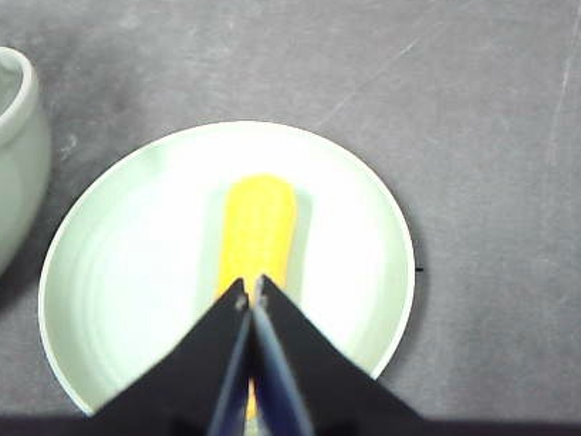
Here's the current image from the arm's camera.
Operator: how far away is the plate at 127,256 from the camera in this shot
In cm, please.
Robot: 37.5 centimeters
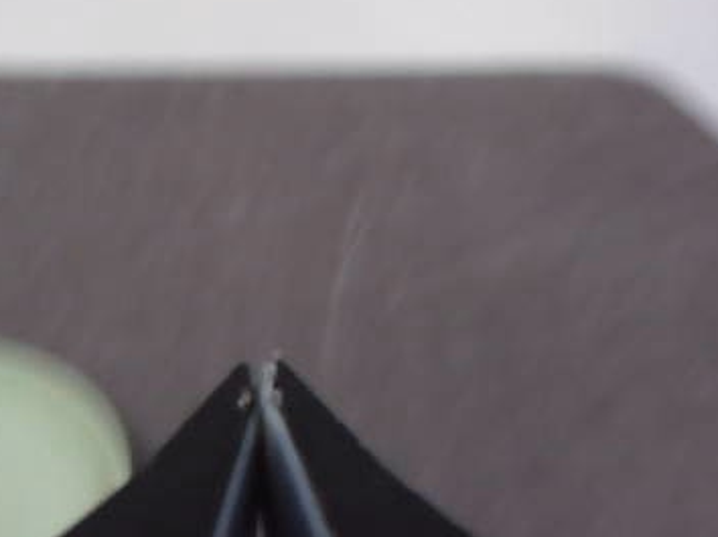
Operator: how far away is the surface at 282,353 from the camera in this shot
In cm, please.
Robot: 43.0 centimeters
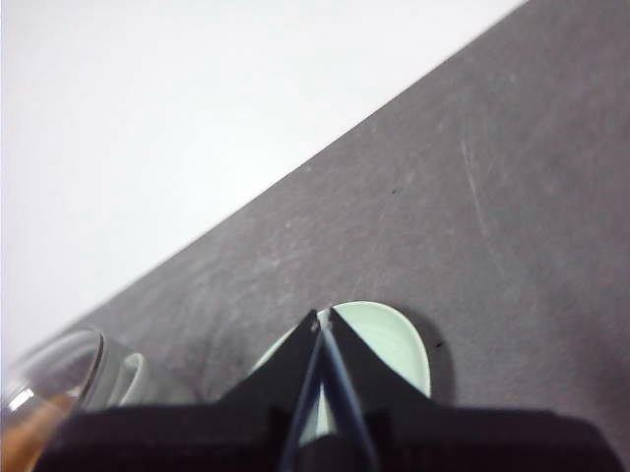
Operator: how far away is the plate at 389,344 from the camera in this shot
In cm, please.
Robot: 35.8 centimeters
